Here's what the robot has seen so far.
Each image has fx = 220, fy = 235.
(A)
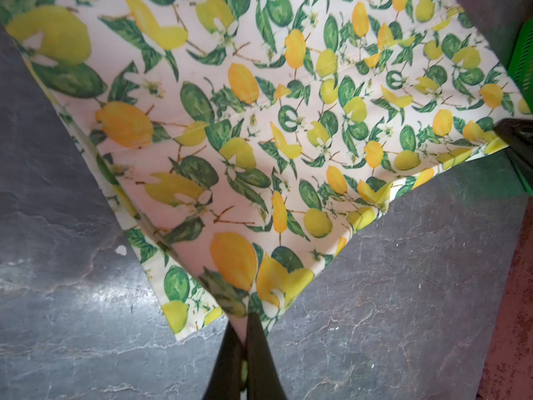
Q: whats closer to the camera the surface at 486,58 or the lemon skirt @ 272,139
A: lemon skirt @ 272,139
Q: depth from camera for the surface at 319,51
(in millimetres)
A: 189
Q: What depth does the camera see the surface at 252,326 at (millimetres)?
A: 84
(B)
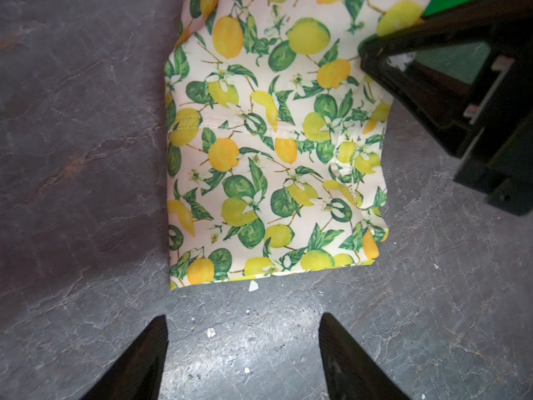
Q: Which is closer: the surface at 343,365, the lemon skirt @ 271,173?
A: surface at 343,365
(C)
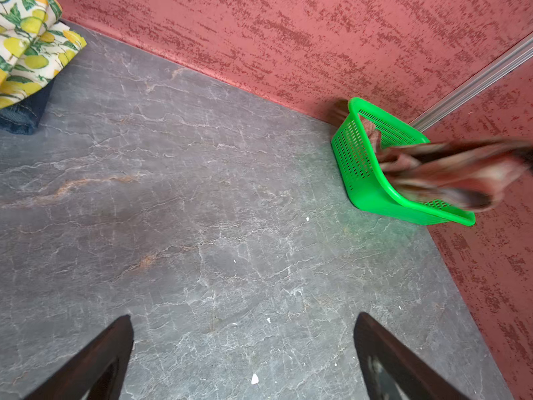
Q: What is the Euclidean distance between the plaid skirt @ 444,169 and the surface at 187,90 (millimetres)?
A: 484
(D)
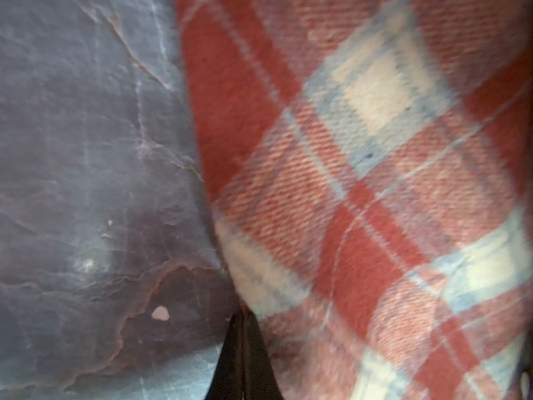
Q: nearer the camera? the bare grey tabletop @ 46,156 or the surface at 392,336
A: bare grey tabletop @ 46,156
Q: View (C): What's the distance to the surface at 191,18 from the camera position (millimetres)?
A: 376
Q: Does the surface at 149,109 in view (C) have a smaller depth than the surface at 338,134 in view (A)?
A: Nope
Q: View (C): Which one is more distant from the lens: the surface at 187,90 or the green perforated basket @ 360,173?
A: green perforated basket @ 360,173
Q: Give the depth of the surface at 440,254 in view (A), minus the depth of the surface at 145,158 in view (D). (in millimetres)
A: 301
